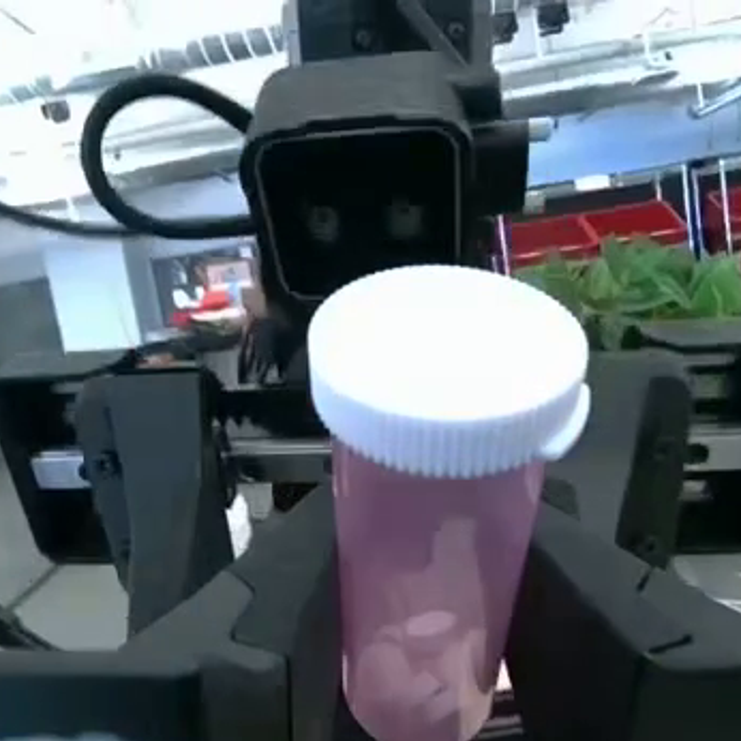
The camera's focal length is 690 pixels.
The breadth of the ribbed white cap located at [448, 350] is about 1.1in.
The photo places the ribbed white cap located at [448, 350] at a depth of 2.8in.
